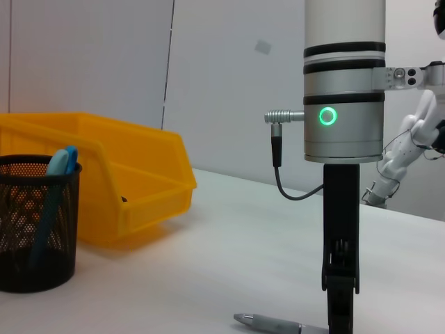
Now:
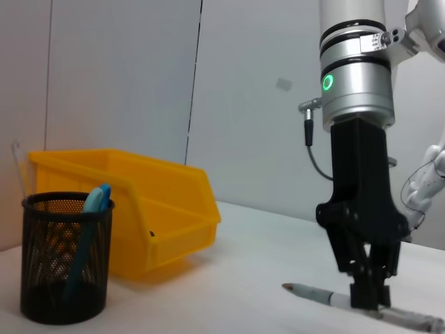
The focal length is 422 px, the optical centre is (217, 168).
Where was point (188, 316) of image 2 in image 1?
[160, 282]
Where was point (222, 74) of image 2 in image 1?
[200, 35]
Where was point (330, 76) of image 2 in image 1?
moved
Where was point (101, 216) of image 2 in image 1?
[66, 179]
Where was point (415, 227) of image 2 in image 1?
[389, 196]
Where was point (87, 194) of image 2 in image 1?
[51, 156]
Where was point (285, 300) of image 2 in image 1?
[260, 265]
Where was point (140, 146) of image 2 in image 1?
[113, 110]
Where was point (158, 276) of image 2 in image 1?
[131, 243]
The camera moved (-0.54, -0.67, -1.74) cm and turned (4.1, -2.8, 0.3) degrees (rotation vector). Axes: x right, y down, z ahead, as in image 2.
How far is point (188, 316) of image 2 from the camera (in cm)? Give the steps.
Match in image 1: (160, 282)
Lens distortion: small
With the camera's turn undone = (160, 282) rotated by (-4.1, 2.8, -0.3) degrees = (181, 315)
Shift in x = 181 - 188 = -7 px, too small to triangulate
Depth: about 43.0 cm
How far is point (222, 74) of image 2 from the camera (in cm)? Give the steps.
Match in image 1: (200, 35)
Lens distortion: small
With the camera's turn undone = (200, 35) rotated by (-4.1, 2.8, -0.3) degrees = (220, 68)
Shift in y = 68 - 74 = -6 px, too small to triangulate
Depth: about 89.2 cm
